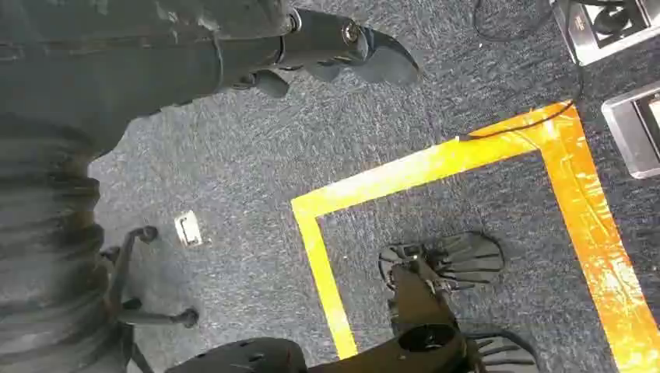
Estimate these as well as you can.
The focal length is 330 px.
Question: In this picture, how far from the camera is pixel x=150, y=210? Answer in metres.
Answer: Somewhere near 1.183 metres.

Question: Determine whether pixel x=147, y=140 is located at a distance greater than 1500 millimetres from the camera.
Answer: no

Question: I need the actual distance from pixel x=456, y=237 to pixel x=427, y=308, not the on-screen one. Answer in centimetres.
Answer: It comes to 29.7 centimetres.

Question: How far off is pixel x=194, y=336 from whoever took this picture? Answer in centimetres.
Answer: 114.8 centimetres from the camera.

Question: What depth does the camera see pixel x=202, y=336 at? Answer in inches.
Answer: About 44.2 inches.

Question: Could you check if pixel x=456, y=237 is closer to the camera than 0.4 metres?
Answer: no

